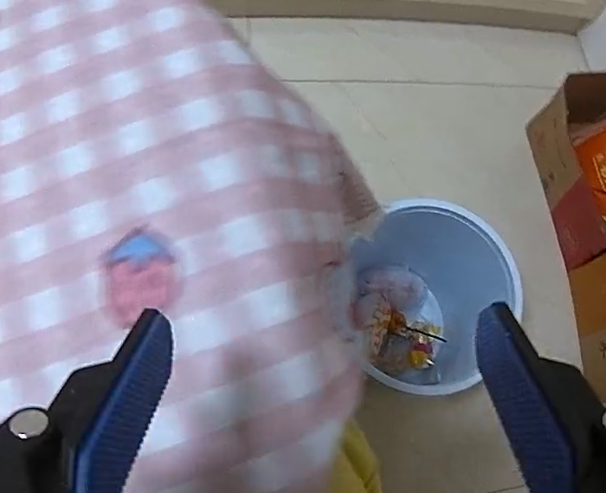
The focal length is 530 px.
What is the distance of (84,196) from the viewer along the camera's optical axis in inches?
6.82

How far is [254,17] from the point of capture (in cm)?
104.2

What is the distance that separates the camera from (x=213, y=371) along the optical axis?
0.159m

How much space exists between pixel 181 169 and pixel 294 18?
0.980 meters

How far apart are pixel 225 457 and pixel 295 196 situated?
0.309 ft

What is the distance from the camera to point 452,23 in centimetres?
106.8

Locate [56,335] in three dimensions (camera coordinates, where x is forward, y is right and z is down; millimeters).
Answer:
(159, -80, 31)

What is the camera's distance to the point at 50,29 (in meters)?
0.193

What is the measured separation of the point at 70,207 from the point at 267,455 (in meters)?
0.104

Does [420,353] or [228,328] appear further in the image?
[420,353]

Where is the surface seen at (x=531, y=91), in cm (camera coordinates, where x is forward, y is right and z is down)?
(103.6, 49.1, -32.4)

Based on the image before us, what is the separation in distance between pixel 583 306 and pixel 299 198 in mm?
847

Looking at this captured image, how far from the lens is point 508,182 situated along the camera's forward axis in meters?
0.973

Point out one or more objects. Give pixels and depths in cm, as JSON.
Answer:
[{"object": "light blue bin", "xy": [482, 236], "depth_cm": 67.0}, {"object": "pink checked tablecloth", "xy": [32, 206], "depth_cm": 17.1}]

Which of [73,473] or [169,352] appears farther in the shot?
[169,352]

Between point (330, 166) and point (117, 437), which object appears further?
point (330, 166)

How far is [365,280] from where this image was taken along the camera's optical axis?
2.791 feet

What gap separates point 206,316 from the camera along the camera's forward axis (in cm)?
16.4
